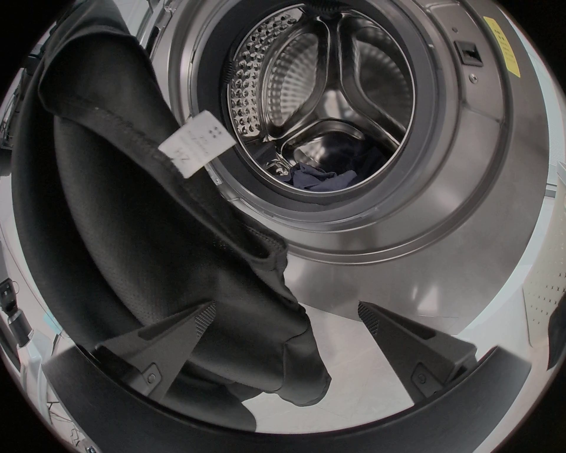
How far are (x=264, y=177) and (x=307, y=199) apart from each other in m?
0.10

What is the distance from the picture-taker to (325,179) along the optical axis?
32.2cm

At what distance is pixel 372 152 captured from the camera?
1.084ft

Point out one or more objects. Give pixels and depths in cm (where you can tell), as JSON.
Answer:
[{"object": "dark blue cloth", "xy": [317, 174], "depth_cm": 32.3}, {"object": "garment", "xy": [148, 236]}]

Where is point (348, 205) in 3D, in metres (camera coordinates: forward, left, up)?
(0.170, -0.075, 0.023)

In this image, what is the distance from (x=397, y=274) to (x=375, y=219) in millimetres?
95

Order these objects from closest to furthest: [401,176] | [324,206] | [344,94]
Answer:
[401,176] → [324,206] → [344,94]

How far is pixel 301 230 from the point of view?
231 mm

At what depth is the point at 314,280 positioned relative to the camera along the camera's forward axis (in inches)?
11.80

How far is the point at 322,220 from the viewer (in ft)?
0.65

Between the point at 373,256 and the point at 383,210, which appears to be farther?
the point at 373,256

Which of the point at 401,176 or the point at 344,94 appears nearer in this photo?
the point at 401,176

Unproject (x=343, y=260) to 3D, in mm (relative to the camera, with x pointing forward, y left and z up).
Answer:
(218, -90, -52)

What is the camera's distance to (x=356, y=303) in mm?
276

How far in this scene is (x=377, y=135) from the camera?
1.008 ft

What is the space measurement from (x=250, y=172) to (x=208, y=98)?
0.15 metres

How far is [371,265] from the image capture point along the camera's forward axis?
0.19 meters
